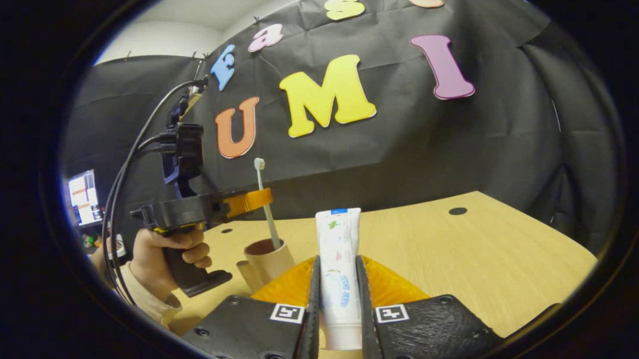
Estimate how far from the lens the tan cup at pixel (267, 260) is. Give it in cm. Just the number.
25.5
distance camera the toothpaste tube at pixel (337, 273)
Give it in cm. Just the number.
11.2
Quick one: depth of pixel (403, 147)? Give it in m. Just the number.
0.563
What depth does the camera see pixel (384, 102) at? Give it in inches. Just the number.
22.0
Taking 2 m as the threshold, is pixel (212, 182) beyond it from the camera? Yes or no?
No
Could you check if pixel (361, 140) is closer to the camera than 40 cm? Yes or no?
No
